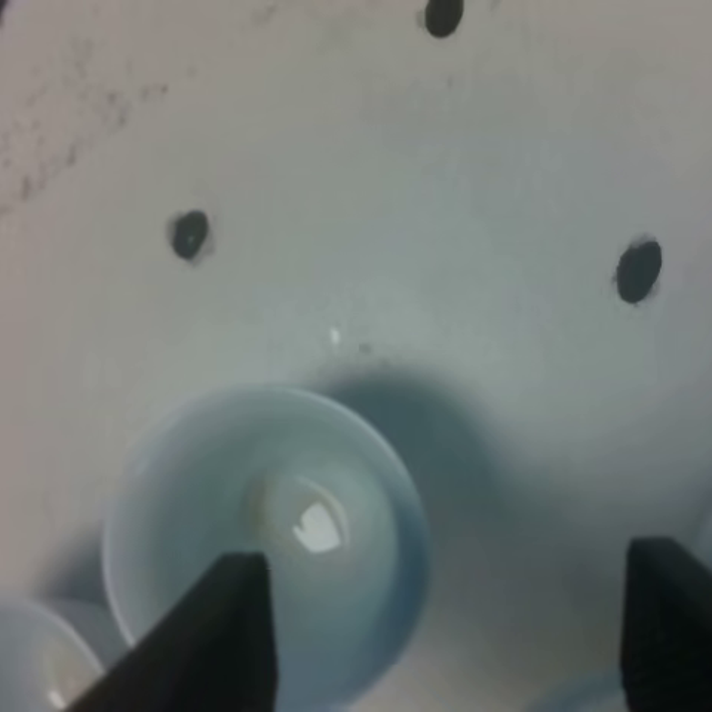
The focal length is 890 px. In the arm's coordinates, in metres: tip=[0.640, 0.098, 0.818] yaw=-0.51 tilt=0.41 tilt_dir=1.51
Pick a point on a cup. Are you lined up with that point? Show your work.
Cup: at (273, 470)
Where the gripper would land: (485, 500)
Offset right in the image ≈ -0.042 m
Offset up in the image ≈ 0.007 m
Image right, in the arm's axes = (cos(yaw), sin(yaw)) = (cos(-0.51), sin(-0.51)) = (0.873, -0.488)
Image up, in the arm's axes = (-sin(yaw), cos(yaw)) = (0.488, 0.873)
Move = offset right * image right + offset up * image up = -0.042 * (0.873, -0.488) + 0.007 * (0.488, 0.873) = (-0.033, 0.027) m
Goal = tip + move = (0.640, 0.098) + (-0.033, 0.027) = (0.607, 0.125) m
Distance to move = sqrt((-0.033)^2 + 0.027^2) = 0.043 m
Lined up (within 0.02 m)? 0.043 >= 0.02, so no
